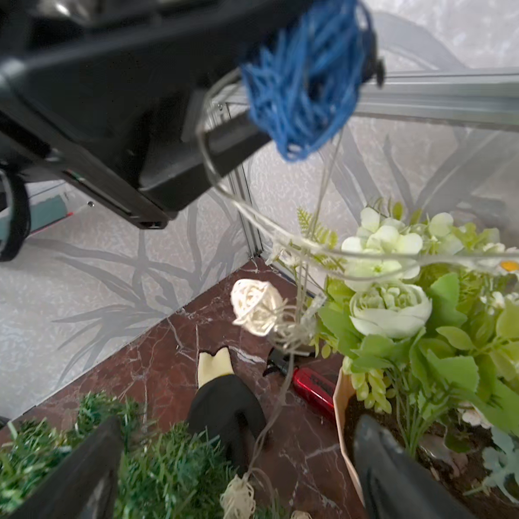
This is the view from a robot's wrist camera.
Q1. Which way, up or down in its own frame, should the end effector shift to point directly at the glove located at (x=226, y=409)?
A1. Down.

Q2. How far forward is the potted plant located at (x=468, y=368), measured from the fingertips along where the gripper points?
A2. 6.3 cm.

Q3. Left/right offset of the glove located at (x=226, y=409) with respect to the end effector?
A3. 1.8 cm to the left.

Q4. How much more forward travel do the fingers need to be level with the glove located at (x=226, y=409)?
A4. 26.0 cm.

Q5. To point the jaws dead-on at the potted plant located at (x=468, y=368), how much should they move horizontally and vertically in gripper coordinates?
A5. 13.4 cm to the right, then 3.9 cm down.

